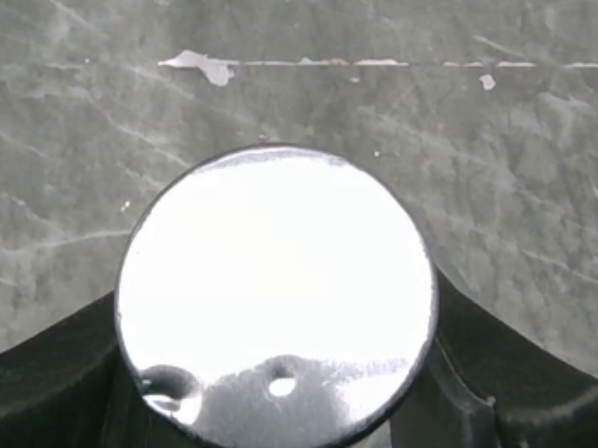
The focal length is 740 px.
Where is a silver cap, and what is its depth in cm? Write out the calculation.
Location: (275, 302)
Edges: (182, 428), (368, 174)
Size in pixels = √((368 − 182)² + (428 − 174)²) = 315 px
Actual size ≈ 3.3 cm
Distance from the camera = focal length × actual size / size in pixels = 740 × 3.3 / 315 = 7.8 cm
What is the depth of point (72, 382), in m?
0.07
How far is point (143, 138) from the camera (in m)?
0.35
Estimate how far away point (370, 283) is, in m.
0.08
